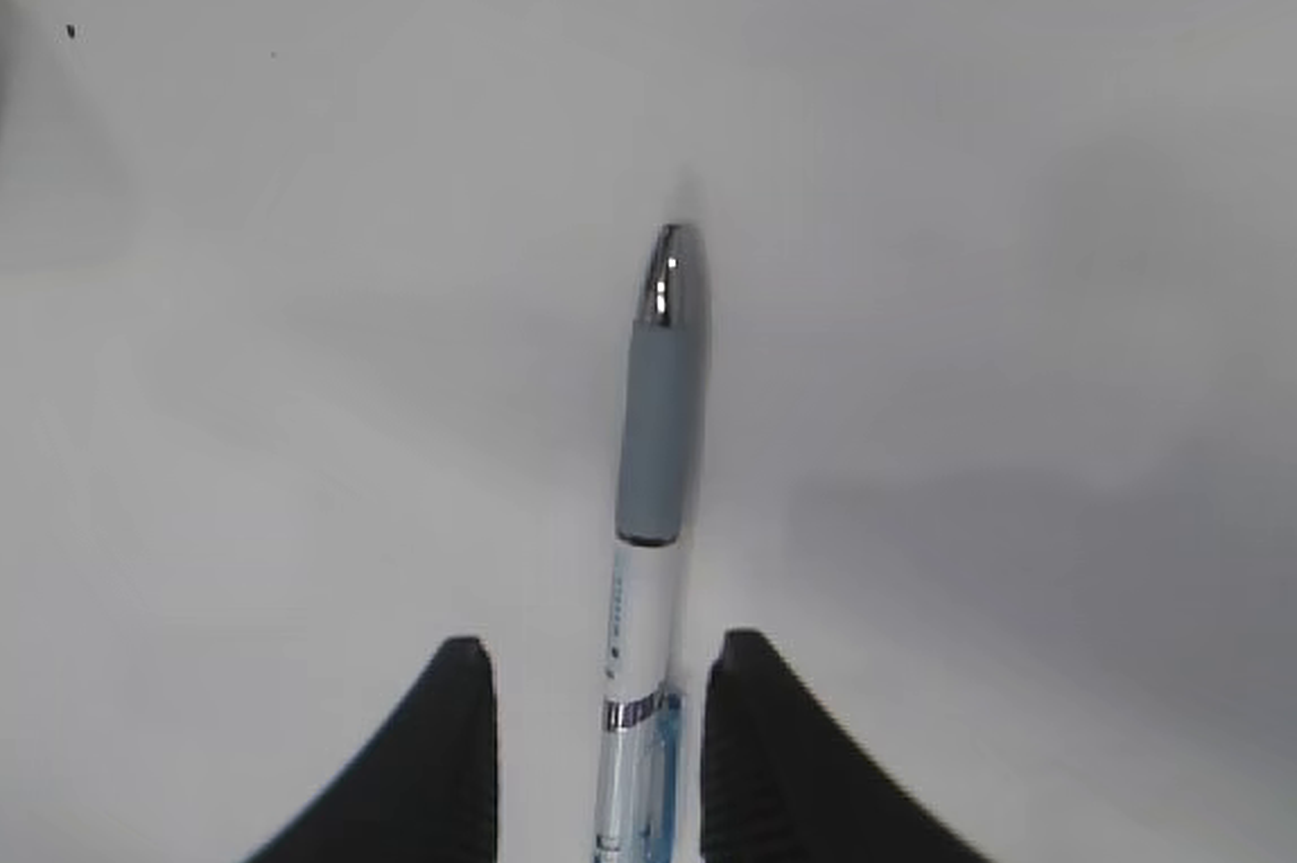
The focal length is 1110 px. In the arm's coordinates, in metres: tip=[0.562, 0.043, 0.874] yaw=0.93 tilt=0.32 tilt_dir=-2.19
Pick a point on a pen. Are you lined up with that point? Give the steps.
Pen: at (665, 369)
Going straight down, the gripper lands at: (729, 392)
Gap right in the picture ≈ -0.009 m
Gap up in the picture ≈ 0.006 m
Picture right, in the arm's axes = (cos(yaw), sin(yaw)) = (cos(0.93), sin(0.93)) = (0.598, 0.802)
Picture up, in the arm's axes = (-sin(yaw), cos(yaw)) = (-0.802, 0.598)
Move = gap right · picture right + gap up · picture up = -0.009 · (0.598, 0.802) + 0.006 · (-0.802, 0.598) = (-0.010, -0.004) m
Goal = tip + move = (0.562, 0.043) + (-0.010, -0.004) = (0.552, 0.039) m
Distance to move = √((-0.010)² + (-0.004)²) = 0.011 m
Lined up (within 0.02 m)? 0.011 < 0.02, so yes
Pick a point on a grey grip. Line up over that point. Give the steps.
Grey grip: at (658, 441)
Going straight down, the gripper lands at: (729, 392)
Gap right in the picture ≈ -0.010 m
Gap up in the picture ≈ -0.007 m
Picture right, in the arm's axes = (cos(yaw), sin(yaw)) = (cos(0.93), sin(0.93)) = (0.598, 0.802)
Picture up, in the arm's axes = (-sin(yaw), cos(yaw)) = (-0.802, 0.598)
Move = gap right · picture right + gap up · picture up = -0.010 · (0.598, 0.802) + (-0.007) · (-0.802, 0.598) = (0.000, -0.012) m
Goal = tip + move = (0.562, 0.043) + (0.000, -0.012) = (0.562, 0.031) m
Distance to move = √(0.000² + (-0.012)²) = 0.012 m
Lined up before the move (within 0.02 m)? 0.012 < 0.02, so yes
